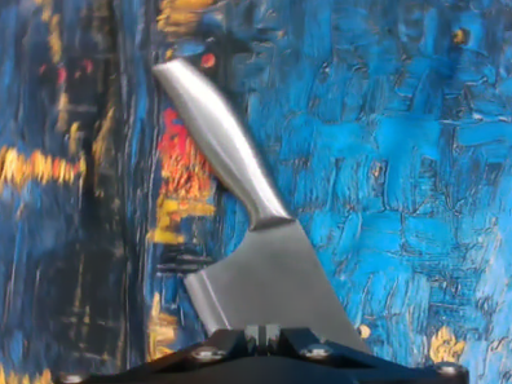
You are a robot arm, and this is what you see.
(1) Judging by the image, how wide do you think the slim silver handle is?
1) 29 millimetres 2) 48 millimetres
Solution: 1
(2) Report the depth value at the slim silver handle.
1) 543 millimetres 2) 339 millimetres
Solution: 2
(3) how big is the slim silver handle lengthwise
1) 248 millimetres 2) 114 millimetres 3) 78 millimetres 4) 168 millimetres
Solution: 2
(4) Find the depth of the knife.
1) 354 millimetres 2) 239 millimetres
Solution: 1
